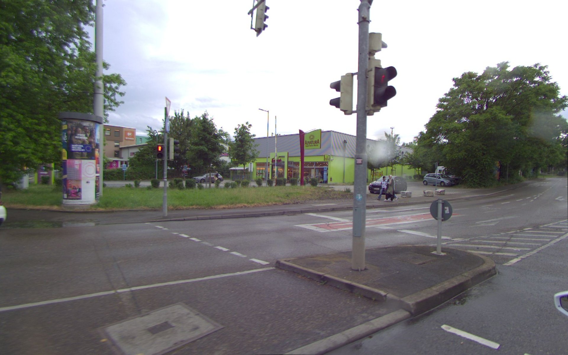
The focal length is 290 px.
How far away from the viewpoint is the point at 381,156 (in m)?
40.0

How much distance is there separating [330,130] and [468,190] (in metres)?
20.4

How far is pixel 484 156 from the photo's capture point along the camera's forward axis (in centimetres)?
3241

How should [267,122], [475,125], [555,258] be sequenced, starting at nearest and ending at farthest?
[555,258] → [267,122] → [475,125]

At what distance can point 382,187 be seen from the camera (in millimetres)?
20064

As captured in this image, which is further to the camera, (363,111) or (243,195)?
(243,195)

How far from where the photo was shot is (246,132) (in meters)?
29.4

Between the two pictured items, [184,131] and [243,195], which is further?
[184,131]

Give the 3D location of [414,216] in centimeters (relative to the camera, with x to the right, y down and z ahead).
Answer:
(546, 149, 1238)

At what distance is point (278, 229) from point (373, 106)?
18.8ft

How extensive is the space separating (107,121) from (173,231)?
12.4 metres

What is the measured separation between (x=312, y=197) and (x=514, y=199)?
13985 millimetres

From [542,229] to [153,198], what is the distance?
15.8m

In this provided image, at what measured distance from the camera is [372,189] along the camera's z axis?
960 inches

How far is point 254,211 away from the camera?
13.1 m

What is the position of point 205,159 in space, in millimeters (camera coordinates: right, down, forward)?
(-7074, -1751, 25602)

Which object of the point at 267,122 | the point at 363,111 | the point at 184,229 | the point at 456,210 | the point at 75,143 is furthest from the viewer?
the point at 267,122

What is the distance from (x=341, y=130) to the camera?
1745 inches

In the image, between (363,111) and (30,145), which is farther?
(30,145)

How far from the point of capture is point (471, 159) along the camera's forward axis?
3313 centimetres

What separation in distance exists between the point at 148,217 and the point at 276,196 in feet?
24.6

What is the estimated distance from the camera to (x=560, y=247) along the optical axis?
22.4ft

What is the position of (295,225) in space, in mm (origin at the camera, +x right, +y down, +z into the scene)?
(332, 1483, 9816)
